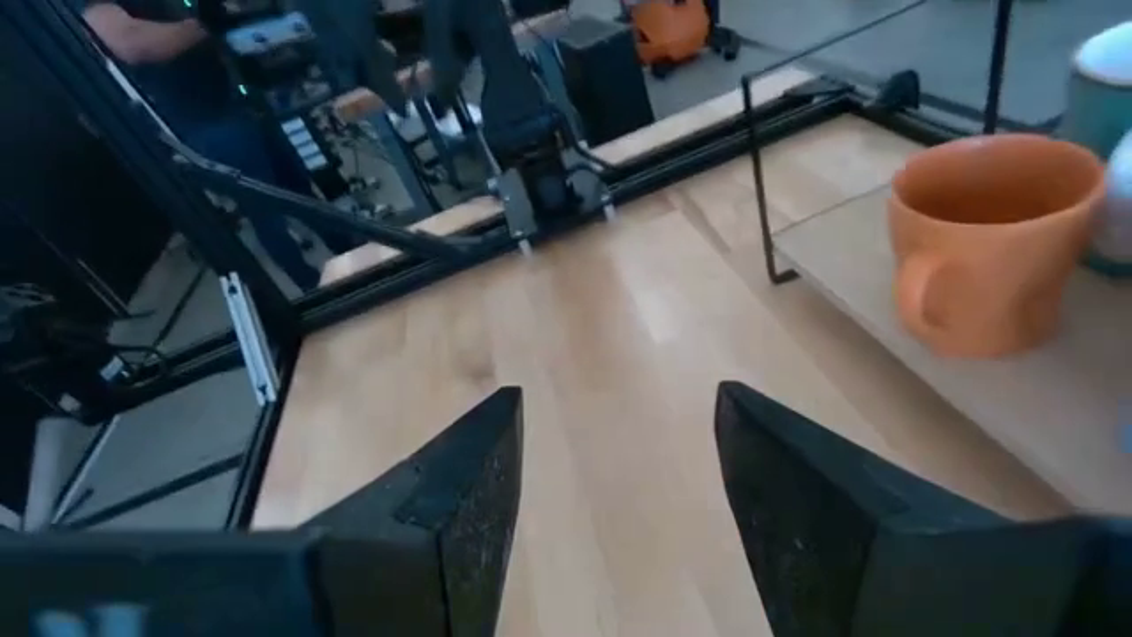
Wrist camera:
In the real world, how long is the orange mug? 119 millimeters
Find the distance between the orange mug and the camera. 259 millimeters
